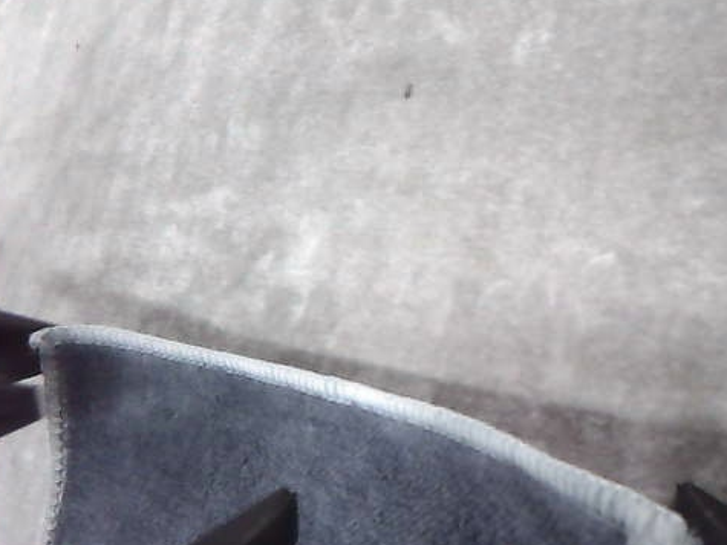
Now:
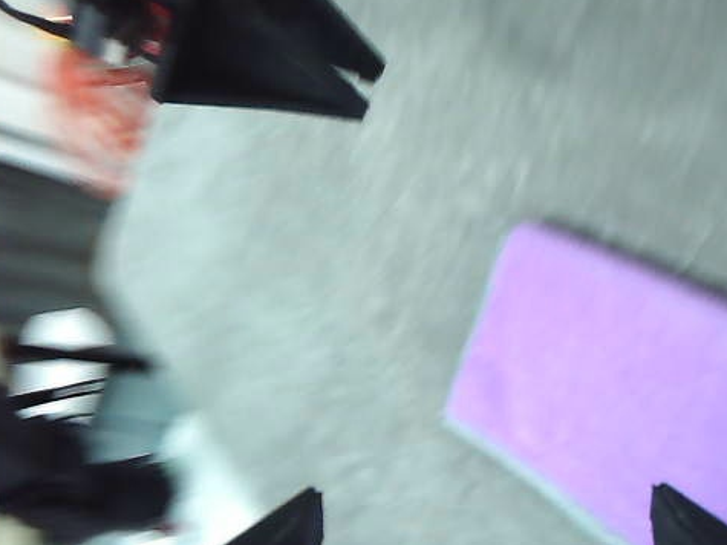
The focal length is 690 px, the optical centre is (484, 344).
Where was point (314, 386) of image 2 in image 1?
out of view
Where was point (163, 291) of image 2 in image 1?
out of view
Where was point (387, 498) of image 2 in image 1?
out of view
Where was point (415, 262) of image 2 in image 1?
out of view
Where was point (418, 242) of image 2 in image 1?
out of view
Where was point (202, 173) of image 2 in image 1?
out of view
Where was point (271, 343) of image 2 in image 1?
out of view
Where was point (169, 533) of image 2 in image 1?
out of view
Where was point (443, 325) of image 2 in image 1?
out of view
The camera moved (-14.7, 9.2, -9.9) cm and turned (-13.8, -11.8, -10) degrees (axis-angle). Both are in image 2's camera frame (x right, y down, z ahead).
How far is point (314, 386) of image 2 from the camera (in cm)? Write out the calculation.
Same point in image 1: out of view, so can't triangulate
Depth by eye ≈ 51.7 cm
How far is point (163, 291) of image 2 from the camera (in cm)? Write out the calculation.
Same point in image 1: out of view, so can't triangulate
Depth by eye ≈ 74.1 cm
